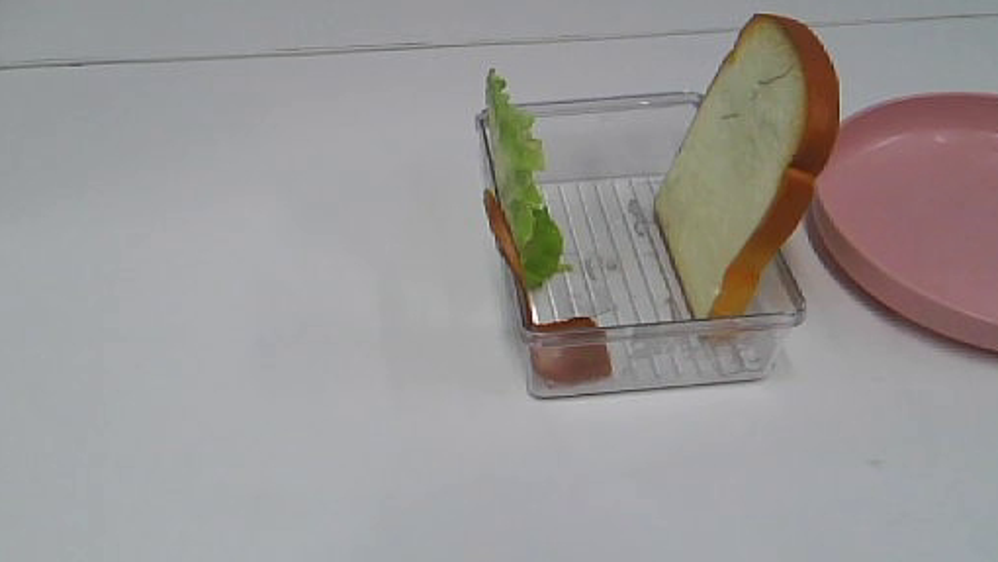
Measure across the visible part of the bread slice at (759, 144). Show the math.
Physical size ≈ 13.8 cm
Opposite edges: (687, 297), (812, 33)
Size in the image = √((812 − 687)² + (297 − 33)²) = 292 px
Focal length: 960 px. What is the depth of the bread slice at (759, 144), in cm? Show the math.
Distance = focal length × physical size / size in the image = 960 × 13.8 / 292 = 45.4 cm
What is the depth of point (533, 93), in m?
0.655
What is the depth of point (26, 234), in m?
0.560
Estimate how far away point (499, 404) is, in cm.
47.5
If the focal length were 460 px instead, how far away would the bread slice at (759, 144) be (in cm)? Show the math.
Distance = focal length × physical size / size in the image = 460 × 13.8 / 292 = 21.7 cm
